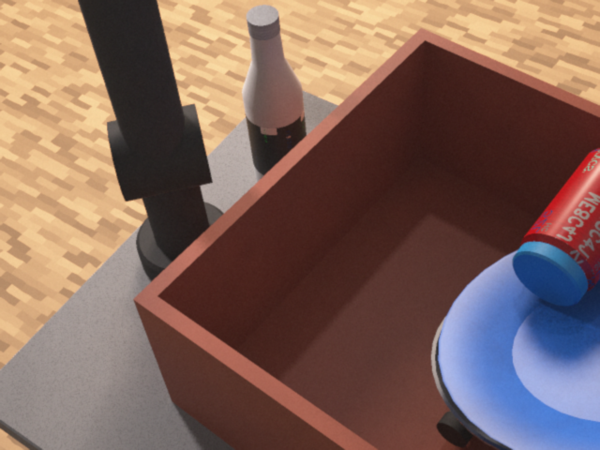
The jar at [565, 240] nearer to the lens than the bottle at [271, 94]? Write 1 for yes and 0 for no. 1
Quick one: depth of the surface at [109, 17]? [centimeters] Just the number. 66.9
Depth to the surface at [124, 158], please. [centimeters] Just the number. 79.6
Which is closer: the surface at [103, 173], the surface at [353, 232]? surface at [353, 232]
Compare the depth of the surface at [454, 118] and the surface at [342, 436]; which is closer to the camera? surface at [342, 436]
